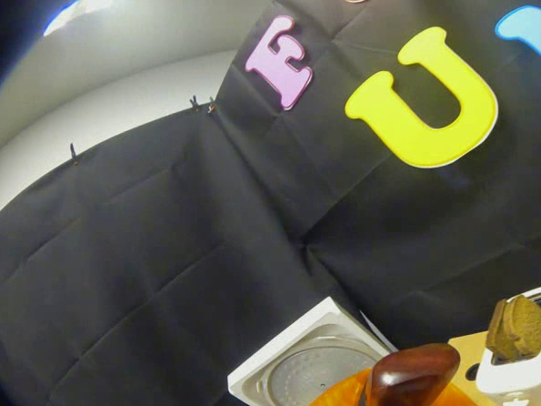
what depth is point x=255, y=87 at
Give it in inches. No need to be exact. Digits only.
35

What's the as-the-crow-flies distance from point x=255, y=87 to point x=292, y=117? Give it in inches. No need to be exact. Digits only.
7

What's the camera depth reading for point x=205, y=387? Give it in inches. No need to be exact. Digits only.
37

dist point x=205, y=387 to point x=264, y=350? Give it in inches. No need to be exact. Digits only.
33

How much depth separates point x=264, y=350 from point x=310, y=94? Give it in inches. No need to be exact. Digits only.
15

Of point x=202, y=137 and point x=413, y=72, which one is farther from the camera?
point x=202, y=137

I'm checking: point x=292, y=117 further than 23 in from the camera? Yes or no?
yes

